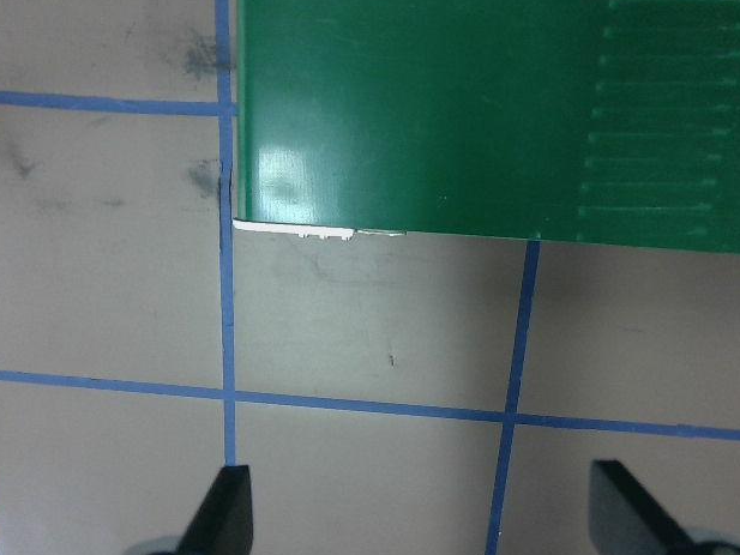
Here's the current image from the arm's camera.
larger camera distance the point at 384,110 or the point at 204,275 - the point at 204,275
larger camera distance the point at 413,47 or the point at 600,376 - the point at 600,376
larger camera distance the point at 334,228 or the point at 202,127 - the point at 202,127
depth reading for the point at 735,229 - 14 in
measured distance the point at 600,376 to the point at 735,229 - 6 in
